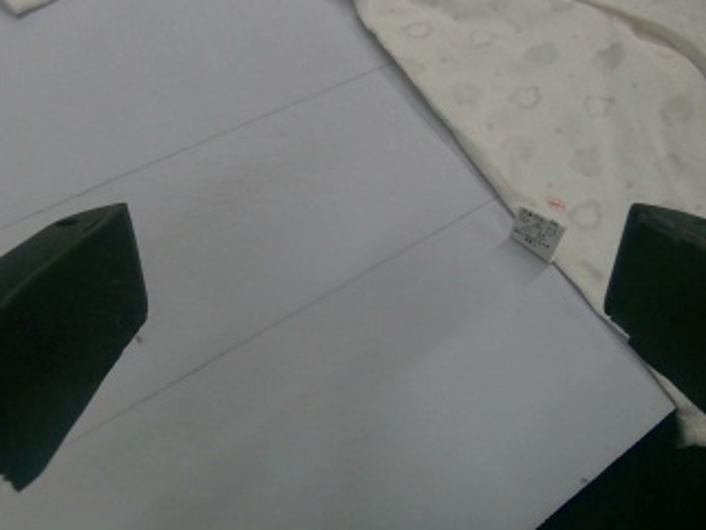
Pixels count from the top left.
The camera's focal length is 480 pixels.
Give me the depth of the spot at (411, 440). 16.7 cm.
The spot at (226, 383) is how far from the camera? 16.9 cm.
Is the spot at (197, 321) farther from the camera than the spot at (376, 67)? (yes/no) No.
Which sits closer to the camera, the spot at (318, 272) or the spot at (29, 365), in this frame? The spot at (29, 365).
